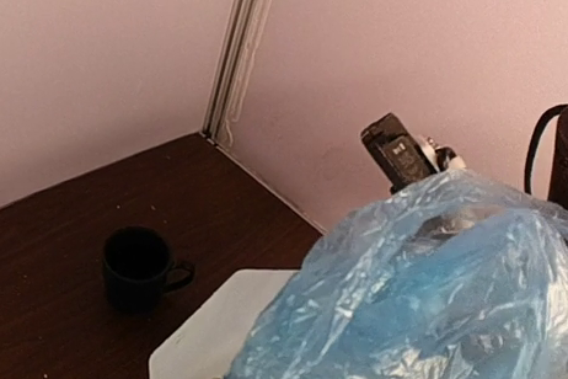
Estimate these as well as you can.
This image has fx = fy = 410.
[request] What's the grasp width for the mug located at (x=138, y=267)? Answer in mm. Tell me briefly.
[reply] Around 112 mm, I'd say.
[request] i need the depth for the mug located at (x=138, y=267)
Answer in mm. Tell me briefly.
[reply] Around 562 mm.
